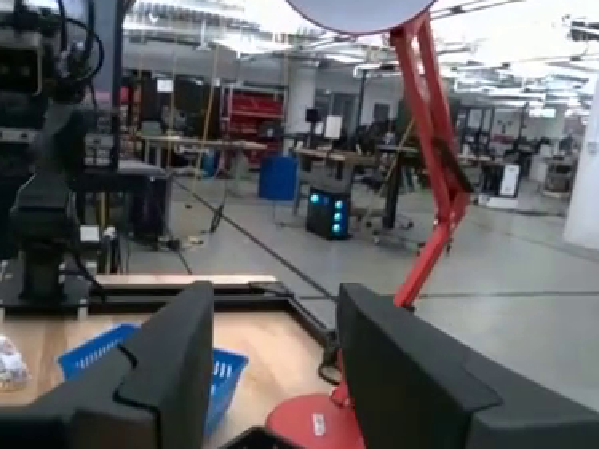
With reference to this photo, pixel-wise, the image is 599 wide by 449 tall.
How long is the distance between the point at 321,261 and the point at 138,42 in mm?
2909

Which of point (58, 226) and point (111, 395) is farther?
point (58, 226)

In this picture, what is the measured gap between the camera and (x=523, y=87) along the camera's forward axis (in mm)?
5869

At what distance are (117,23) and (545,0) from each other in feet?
18.171

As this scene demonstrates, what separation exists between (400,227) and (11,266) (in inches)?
189.80

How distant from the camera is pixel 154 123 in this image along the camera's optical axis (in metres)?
5.141

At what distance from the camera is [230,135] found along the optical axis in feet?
17.929

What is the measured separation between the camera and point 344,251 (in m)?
4.516

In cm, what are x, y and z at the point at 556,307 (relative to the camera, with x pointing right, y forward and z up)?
(178.1, 392.5, -58.1)

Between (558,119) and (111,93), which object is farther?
(558,119)

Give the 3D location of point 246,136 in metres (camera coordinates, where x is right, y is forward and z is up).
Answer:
(-0.574, 5.479, 0.932)

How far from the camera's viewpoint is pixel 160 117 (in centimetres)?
515.6

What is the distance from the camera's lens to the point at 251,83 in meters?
5.420

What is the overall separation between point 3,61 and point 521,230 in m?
5.966

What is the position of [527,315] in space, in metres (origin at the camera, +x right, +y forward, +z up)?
(1.494, 3.690, -0.603)

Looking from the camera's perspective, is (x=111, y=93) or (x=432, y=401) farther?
(x=111, y=93)

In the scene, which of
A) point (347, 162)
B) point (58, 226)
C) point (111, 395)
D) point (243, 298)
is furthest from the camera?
point (347, 162)

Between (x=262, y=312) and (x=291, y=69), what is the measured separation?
497.8 centimetres

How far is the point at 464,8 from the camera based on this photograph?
553.1 cm

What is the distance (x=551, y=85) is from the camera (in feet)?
19.132

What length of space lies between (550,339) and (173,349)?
3.639 metres

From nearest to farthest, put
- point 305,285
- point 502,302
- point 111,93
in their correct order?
point 111,93
point 305,285
point 502,302

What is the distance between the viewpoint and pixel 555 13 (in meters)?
5.487
